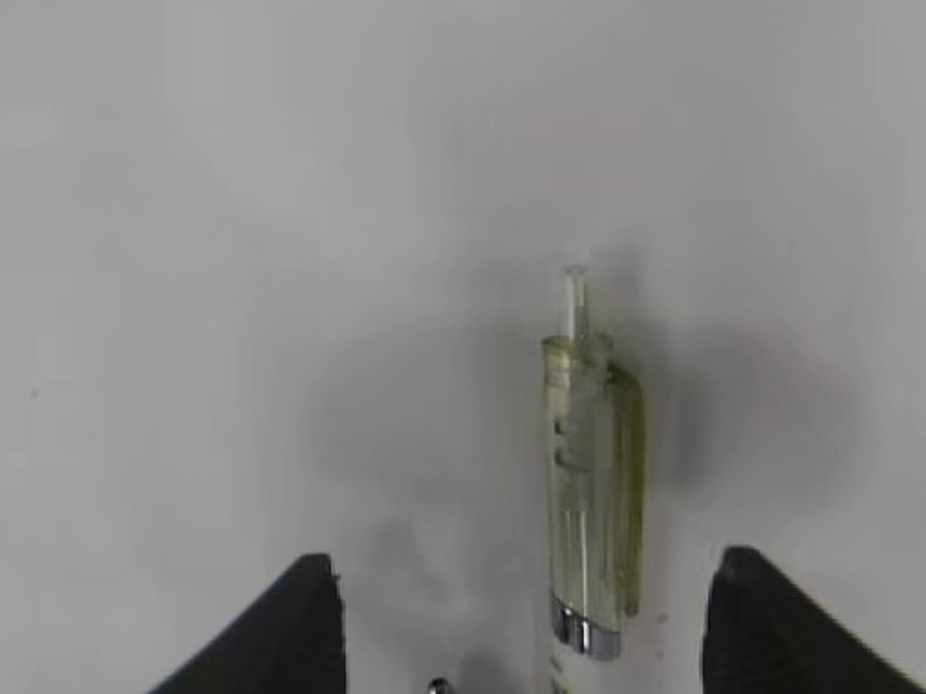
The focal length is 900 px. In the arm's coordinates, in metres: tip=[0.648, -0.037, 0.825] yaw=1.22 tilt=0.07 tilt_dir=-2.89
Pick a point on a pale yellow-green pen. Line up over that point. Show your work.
Pale yellow-green pen: at (592, 586)
Spot straight below the gripper: (524, 481)
Error right in the picture ≈ 0.011 m
Error up in the picture ≈ -0.014 m
Picture right, in the arm's axes = (cos(yaw), sin(yaw)) = (cos(1.22), sin(1.22)) = (0.344, 0.939)
Picture up, in the arm's axes = (-sin(yaw), cos(yaw)) = (-0.939, 0.344)
Move = error right * picture right + error up * picture up = 0.011 * (0.344, 0.939) + (-0.014) * (-0.939, 0.344) = (0.017, 0.006) m
Target = tip + move = (0.648, -0.037) + (0.017, 0.006) = (0.665, -0.031) m
Distance to move = sqrt(0.017^2 + 0.006^2) = 0.018 m
Lined up already (within 0.02 m)? 0.018 < 0.02, so yes
